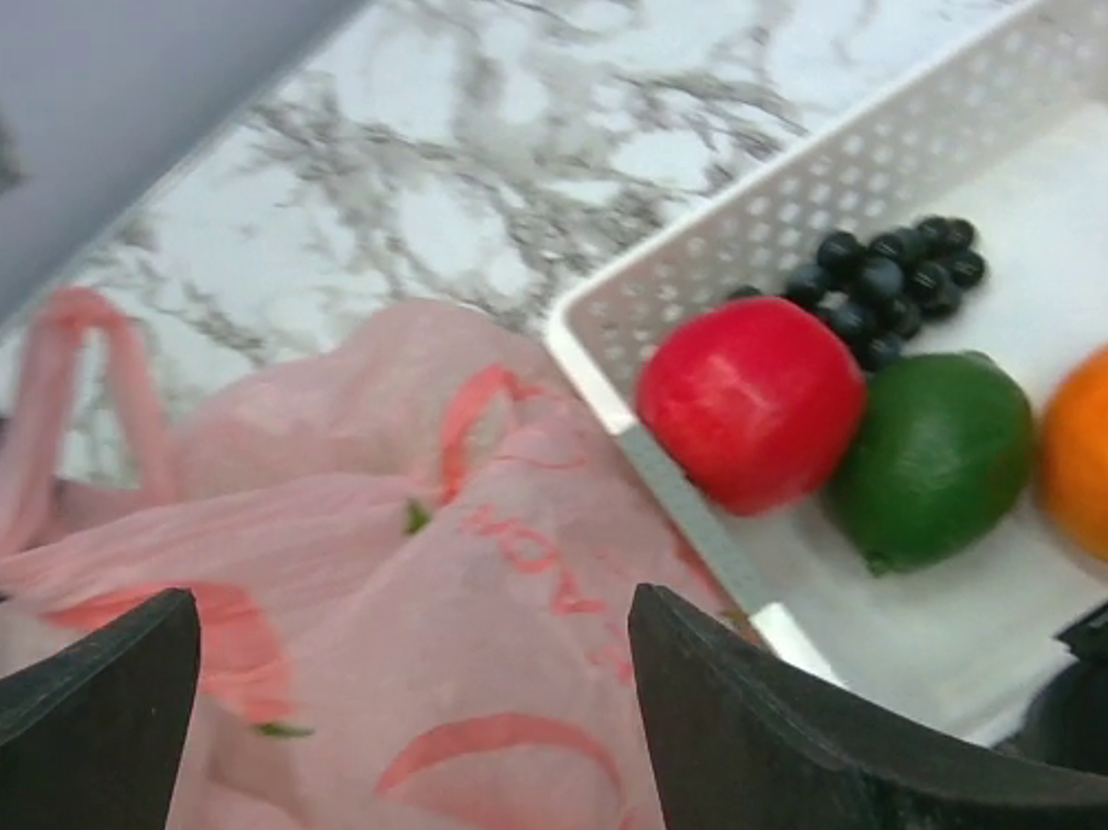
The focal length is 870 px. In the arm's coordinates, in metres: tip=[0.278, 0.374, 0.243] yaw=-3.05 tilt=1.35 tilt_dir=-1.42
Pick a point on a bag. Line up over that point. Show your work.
Bag: at (402, 798)
Going straight down, the gripper lands at: (505, 696)
Error right in the image ≈ -0.022 m
Error up in the image ≈ -0.023 m
Image right, in the arm's axes = (cos(yaw), sin(yaw)) = (cos(-3.05), sin(-3.05)) = (-0.996, -0.091)
Image up, in the arm's axes = (-sin(yaw), cos(yaw)) = (0.091, -0.996)
Move = error right × image right + error up × image up = -0.022 × (-0.996, -0.091) + (-0.023) × (0.091, -0.996) = (0.020, 0.025) m
Target = tip + move = (0.278, 0.374) + (0.020, 0.025) = (0.298, 0.399) m
Distance to move = √(0.020² + 0.025²) = 0.032 m
Already lined up (within 0.02 m)? 0.032 ≥ 0.02, so no
